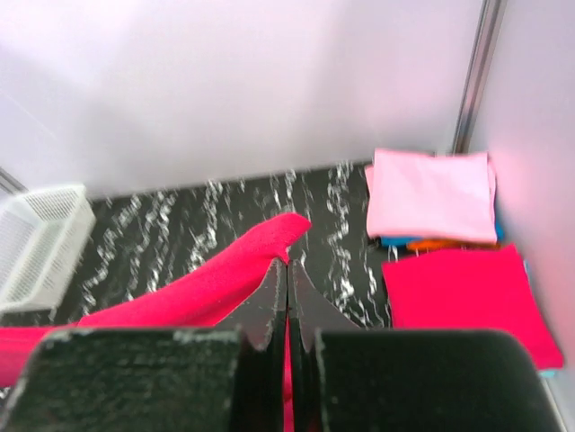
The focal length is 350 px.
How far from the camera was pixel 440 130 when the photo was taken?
841 mm

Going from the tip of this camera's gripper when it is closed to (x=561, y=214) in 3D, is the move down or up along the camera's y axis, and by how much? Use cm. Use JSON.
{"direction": "up", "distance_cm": 2.7}

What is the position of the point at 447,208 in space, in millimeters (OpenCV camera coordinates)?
(320, -24, 716)

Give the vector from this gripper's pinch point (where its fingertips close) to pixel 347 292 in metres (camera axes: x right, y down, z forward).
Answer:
(0.116, 0.129, 0.566)

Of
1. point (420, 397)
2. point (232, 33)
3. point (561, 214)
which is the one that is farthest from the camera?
point (232, 33)

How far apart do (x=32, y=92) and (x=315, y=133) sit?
0.629 m

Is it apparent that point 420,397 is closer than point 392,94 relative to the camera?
Yes

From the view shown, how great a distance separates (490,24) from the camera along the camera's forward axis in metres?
0.622

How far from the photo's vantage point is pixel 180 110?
2.601 feet

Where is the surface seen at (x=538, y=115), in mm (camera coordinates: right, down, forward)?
(378, -159, 532)

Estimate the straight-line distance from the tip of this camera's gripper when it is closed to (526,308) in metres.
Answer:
0.594

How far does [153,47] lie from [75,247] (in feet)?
1.785

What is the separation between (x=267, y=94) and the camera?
2.500 ft

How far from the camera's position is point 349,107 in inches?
31.13

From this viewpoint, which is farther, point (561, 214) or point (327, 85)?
point (327, 85)

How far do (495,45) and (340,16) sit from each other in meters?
0.289

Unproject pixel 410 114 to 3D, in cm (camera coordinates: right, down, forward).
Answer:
(27.3, -24.1, 80.5)

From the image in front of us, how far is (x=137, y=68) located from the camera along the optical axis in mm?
711

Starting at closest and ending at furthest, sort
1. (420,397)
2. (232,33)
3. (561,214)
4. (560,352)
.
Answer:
(420,397), (561,214), (560,352), (232,33)

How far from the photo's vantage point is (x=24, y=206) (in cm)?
97.9

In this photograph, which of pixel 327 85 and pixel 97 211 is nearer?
pixel 327 85

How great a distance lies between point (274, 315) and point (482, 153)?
79.0 cm

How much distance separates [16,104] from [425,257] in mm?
931

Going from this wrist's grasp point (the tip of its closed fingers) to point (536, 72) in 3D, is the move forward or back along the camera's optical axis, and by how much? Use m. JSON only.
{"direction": "forward", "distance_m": 0.374}

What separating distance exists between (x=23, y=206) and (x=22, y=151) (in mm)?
176

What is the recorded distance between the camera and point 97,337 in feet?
0.112

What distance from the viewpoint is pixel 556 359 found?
0.542 metres
